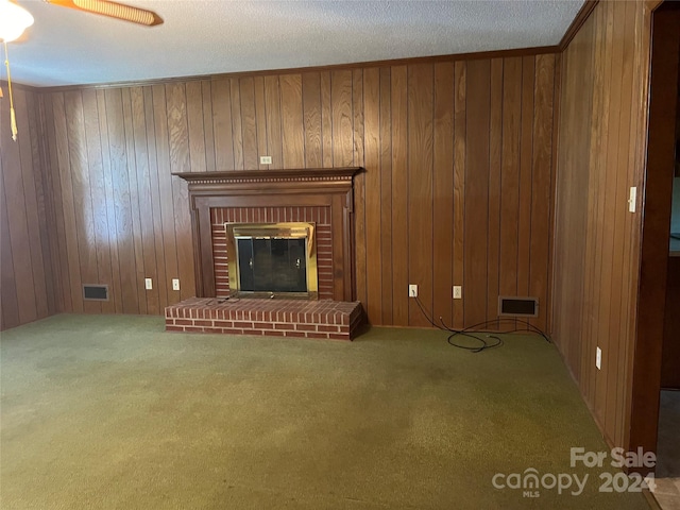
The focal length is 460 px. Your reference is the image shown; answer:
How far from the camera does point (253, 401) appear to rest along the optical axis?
281 centimetres

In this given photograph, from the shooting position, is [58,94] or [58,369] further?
[58,94]

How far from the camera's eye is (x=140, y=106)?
15.2 ft

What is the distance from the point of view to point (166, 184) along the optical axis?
4.69 m

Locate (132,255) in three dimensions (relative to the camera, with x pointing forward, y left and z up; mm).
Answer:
(4859, 2188, -6)

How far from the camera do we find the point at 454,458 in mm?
2176

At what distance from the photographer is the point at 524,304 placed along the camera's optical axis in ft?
13.1

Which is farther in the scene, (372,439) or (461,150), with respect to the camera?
(461,150)

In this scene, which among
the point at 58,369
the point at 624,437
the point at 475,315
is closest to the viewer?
the point at 624,437

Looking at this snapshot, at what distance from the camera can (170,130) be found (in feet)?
15.1

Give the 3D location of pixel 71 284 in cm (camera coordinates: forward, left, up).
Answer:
(505, 294, -32)

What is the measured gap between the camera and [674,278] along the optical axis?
2672mm

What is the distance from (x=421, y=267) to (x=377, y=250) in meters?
0.43

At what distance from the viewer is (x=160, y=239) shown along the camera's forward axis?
4.77 meters

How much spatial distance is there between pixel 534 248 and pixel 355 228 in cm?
157

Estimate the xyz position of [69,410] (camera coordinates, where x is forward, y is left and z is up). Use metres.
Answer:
(2.76, 1.62, -0.93)

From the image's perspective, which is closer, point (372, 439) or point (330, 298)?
point (372, 439)

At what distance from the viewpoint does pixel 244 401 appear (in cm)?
281

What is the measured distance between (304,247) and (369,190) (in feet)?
2.70

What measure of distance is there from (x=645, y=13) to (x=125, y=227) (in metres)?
4.62

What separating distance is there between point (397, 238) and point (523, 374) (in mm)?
1602

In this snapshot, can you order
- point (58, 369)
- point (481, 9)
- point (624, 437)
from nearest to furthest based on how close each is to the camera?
point (624, 437)
point (481, 9)
point (58, 369)

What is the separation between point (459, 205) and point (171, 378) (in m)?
2.68
